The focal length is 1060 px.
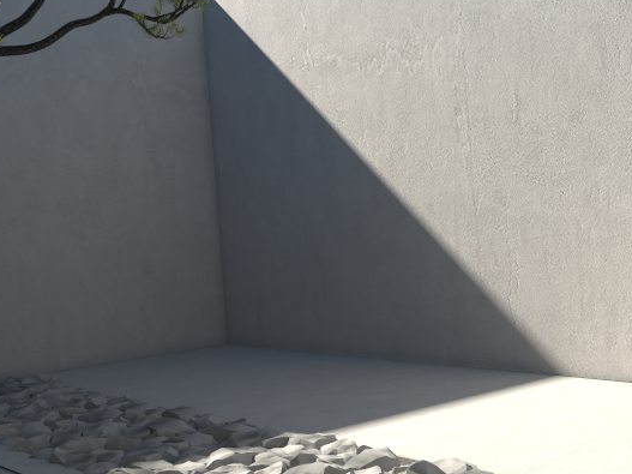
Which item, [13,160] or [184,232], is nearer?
[13,160]

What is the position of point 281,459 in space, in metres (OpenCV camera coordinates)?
(-0.13, 0.86, 4.14)

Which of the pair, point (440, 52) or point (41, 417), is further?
point (440, 52)

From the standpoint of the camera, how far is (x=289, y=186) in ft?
24.4

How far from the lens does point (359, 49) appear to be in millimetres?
6723

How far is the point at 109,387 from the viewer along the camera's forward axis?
6.52m

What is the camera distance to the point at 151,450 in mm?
4503

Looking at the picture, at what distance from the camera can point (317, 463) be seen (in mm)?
3928

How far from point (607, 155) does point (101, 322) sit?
397 cm

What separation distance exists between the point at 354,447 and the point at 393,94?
2.86m

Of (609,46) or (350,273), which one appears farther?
(350,273)

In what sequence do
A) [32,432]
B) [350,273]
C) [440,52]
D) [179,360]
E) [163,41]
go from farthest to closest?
1. [163,41]
2. [179,360]
3. [350,273]
4. [440,52]
5. [32,432]

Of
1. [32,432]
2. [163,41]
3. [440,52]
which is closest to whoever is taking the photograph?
[32,432]

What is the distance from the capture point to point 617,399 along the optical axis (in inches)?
189

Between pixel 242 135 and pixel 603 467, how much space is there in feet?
15.6

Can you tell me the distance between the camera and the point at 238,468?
13.2 ft

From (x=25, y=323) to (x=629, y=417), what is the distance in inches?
173

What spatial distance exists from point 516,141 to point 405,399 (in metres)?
1.54

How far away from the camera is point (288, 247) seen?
24.6 ft

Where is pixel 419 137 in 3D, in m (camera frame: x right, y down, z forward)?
(0.62, -0.60, 6.33)

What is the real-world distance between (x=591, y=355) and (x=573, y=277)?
0.41 m

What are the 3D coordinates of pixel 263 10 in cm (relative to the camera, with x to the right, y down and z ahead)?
(-37, -160, 754)

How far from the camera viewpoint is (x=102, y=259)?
767 cm
